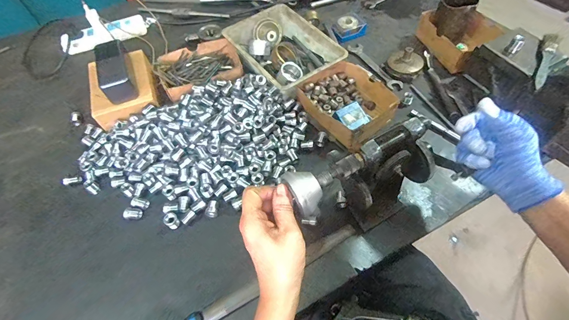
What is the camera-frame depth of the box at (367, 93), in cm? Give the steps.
Edge pixels: (312, 75), (381, 129)
Real size parallel to the image plane ≈ 17.5 cm
Apparent size = √((381 − 312)² + (129 − 75)²) = 88 px
Focal length ≈ 290 px
Distance = focal length × real size ÷ apparent size = 290 × 17.5 ÷ 88 = 57.7 cm
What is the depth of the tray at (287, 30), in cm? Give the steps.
Edge pixels: (222, 31), (348, 55)
Real size parallel to the image plane ≈ 28.6 cm
Apparent size = √((348 − 222)² + (55 − 31)²) = 128 px
Distance = focal length × real size ÷ apparent size = 290 × 28.6 ÷ 128 = 64.8 cm
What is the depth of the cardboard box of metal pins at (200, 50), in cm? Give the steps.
Edge pixels: (160, 82), (238, 53)
Real size parallel to the image plane ≈ 18.4 cm
Apparent size = √((238 − 160)² + (82 − 53)²) = 83 px
Distance = focal length × real size ÷ apparent size = 290 × 18.4 ÷ 83 = 64.3 cm
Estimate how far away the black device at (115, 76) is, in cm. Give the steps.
Edge pixels: (104, 42), (121, 103)
Real size parallel to the image plane ≈ 12.5 cm
Apparent size = √((121 − 104)² + (103 − 42)²) = 63 px
Distance = focal length × real size ÷ apparent size = 290 × 12.5 ÷ 63 = 57.5 cm
